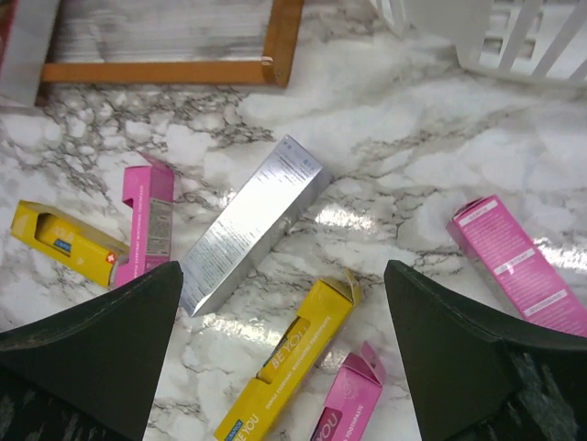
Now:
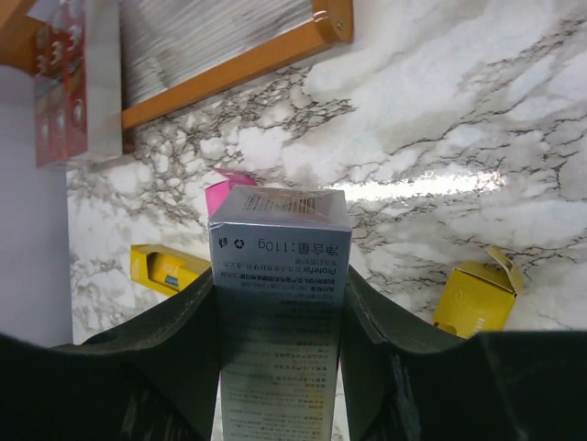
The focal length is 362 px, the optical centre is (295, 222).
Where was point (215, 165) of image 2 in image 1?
[136, 148]
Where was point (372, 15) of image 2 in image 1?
[305, 74]
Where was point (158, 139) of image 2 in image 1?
[79, 103]
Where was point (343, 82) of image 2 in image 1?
[271, 116]
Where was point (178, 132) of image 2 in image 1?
[104, 105]
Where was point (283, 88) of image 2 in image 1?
[220, 103]
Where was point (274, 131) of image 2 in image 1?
[202, 136]
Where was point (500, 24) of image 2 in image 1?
[387, 117]
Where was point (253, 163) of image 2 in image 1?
[175, 157]
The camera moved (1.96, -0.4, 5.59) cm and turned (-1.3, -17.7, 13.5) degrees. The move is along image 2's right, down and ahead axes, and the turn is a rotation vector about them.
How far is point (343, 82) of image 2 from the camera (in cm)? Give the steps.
Same point in image 1: (271, 116)
Lens distortion: small
Without the rotation = (271, 116) rotated by (1.3, 17.7, -13.5) degrees = (358, 101)
Disparity in y = 101 - 82 = 19 px
Pixels from centre = 101 - 222 = -121 px
Depth = (focal length * move down - pixels from centre * move ahead) / disparity = (362 * (-0.4) - (-121) * 5.59) / 19 = (-144.8 - (-676.39)) / 19 = 531.59 / 19 = 28.0 cm
